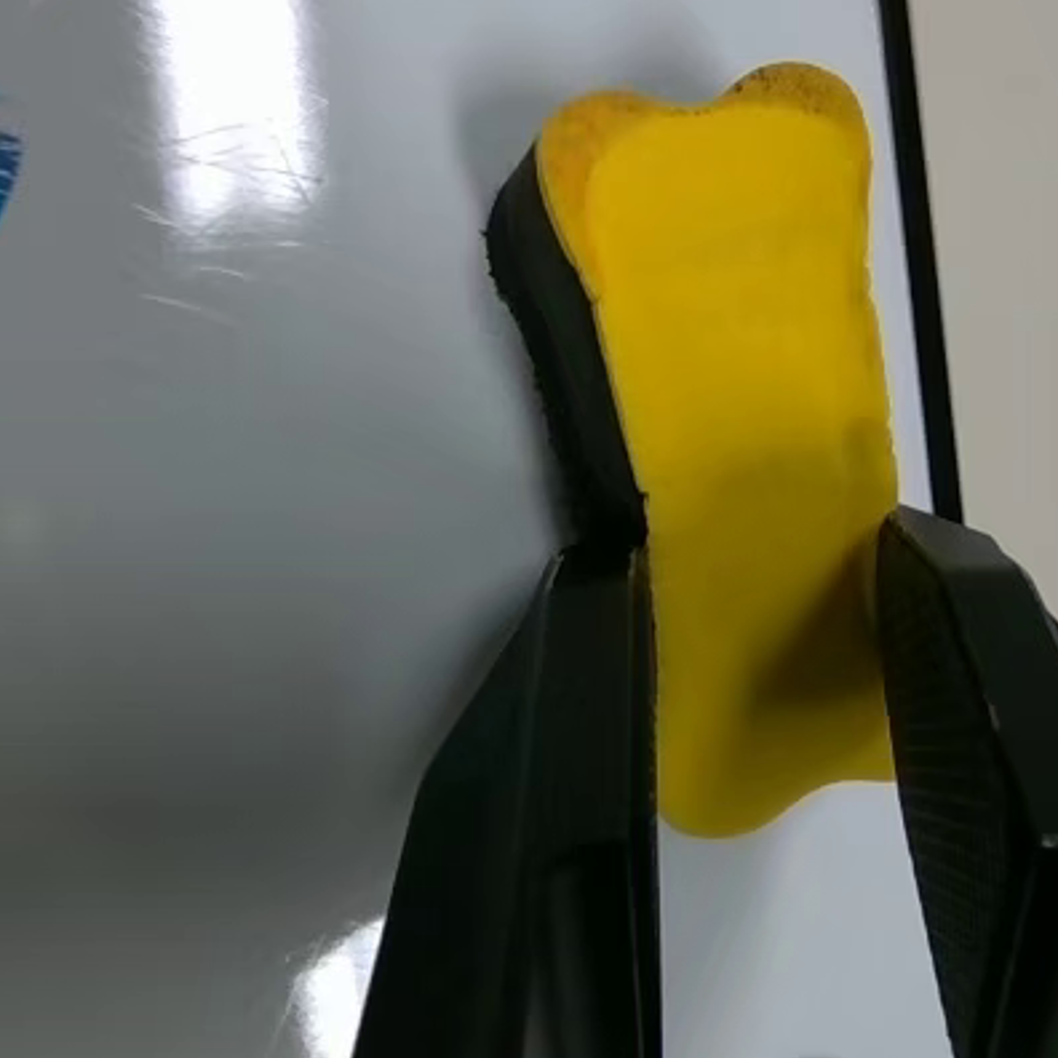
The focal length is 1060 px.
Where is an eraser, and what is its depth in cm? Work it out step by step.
Location: (725, 463)
Edge pixels: (664, 106), (774, 816)
Size in the image = √((774 - 664)² + (816 - 106)²) = 718 px
Physical size ≈ 6.6 cm
Depth = focal length · physical size / size in the image = 1060 · 6.6 / 718 = 9.7 cm
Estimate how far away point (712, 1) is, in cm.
10.7
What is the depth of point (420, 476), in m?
0.098
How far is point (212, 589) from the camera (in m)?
0.088
